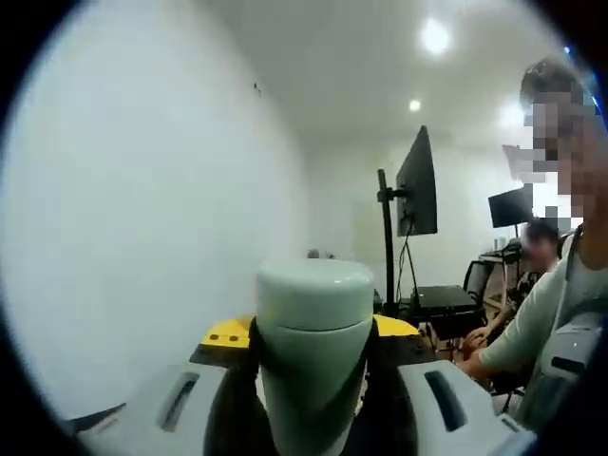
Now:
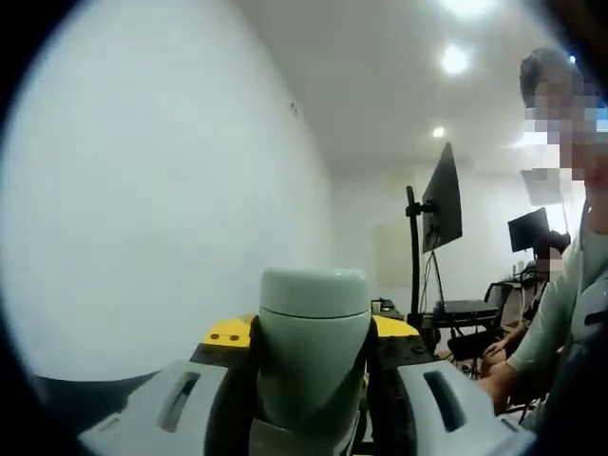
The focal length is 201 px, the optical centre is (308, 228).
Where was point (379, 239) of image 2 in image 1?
[355, 216]
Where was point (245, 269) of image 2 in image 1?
[213, 270]
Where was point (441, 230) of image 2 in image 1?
[415, 217]
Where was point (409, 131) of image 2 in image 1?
[384, 105]
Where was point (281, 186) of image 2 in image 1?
[245, 175]
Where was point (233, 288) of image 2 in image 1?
[202, 292]
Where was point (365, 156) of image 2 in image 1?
[337, 131]
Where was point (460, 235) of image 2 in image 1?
[435, 230]
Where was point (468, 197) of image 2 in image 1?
[447, 171]
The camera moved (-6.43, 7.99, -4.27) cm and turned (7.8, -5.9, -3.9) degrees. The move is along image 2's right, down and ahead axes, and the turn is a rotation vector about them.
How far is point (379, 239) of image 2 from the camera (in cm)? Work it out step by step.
In image 1: (355, 216)
Lens distortion: small
With the camera's turn undone = (355, 216) rotated by (-7.8, 5.9, 3.9) degrees = (377, 248)
Parallax in y = 248 − 239 = 9 px, too small to triangulate
Estimated depth ≈ 232.3 cm
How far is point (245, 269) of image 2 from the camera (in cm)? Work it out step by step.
In image 1: (213, 270)
Lens distortion: too large to triangulate
Estimated depth ≈ 78.1 cm
